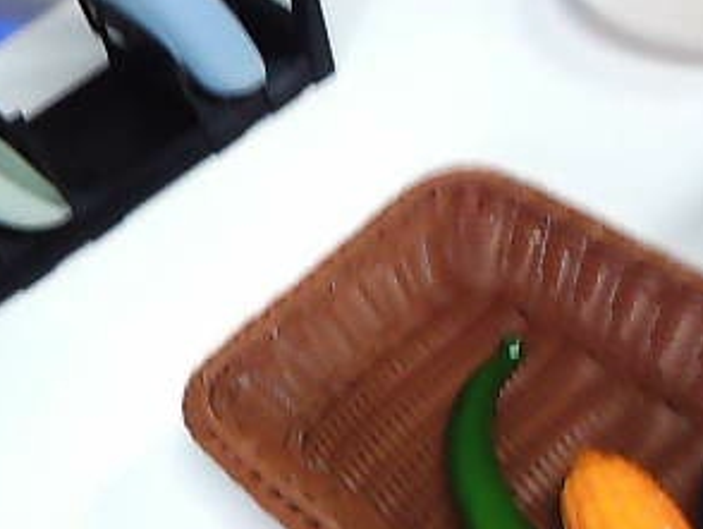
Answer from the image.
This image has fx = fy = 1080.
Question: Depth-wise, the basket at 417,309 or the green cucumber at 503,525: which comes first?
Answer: the green cucumber

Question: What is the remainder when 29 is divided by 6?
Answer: The remainder is 5.

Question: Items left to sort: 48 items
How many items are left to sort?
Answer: 48 items

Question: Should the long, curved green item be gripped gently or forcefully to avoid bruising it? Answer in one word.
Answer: Gently

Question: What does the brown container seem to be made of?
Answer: It seems to be made of a woven, wicker-like material.

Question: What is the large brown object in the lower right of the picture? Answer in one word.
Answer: Basket

